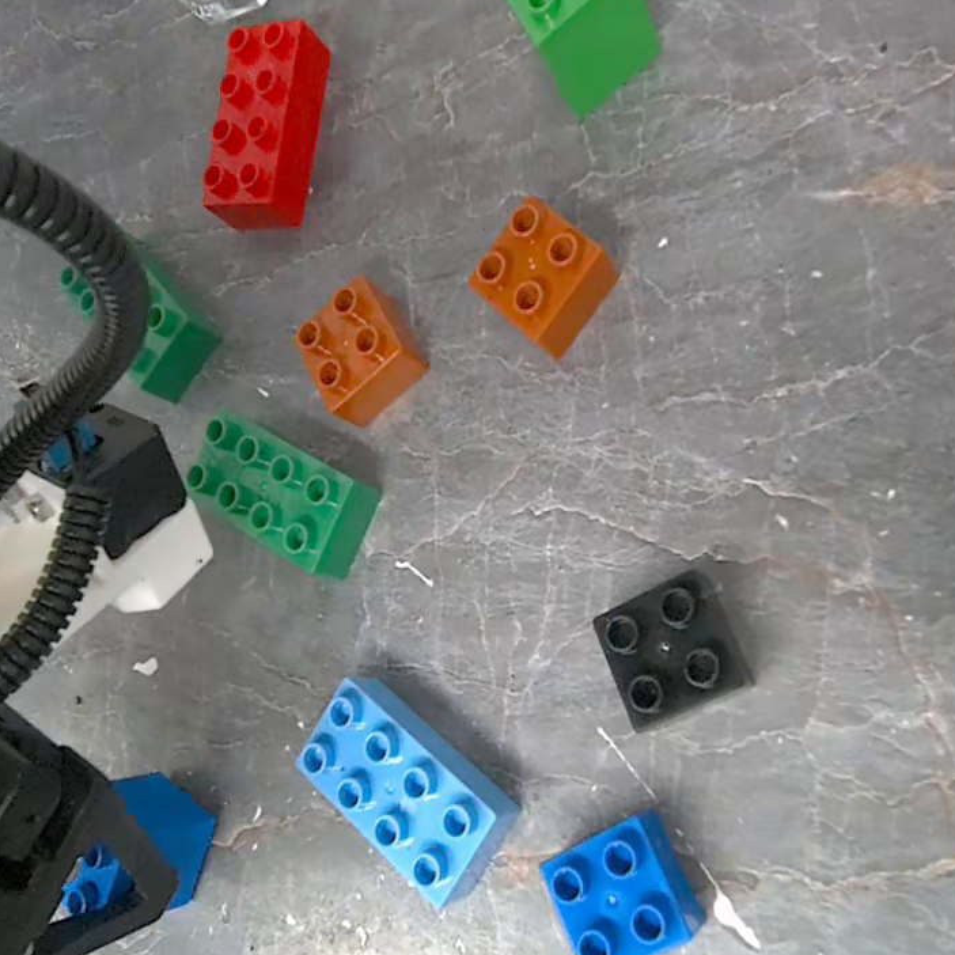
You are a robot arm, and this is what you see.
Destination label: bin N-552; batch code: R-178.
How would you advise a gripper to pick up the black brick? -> It should grasp the brick firmly by two opposite flat sides.
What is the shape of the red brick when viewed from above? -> An oblong rectangle
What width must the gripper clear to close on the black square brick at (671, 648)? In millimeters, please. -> 34
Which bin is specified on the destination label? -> Bin N-552
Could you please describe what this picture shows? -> The picture shows plastic building bricks in several colours scattered on a grey, marbled surface, with parts of a robot or gripper and ribbed black tubing along the left side.
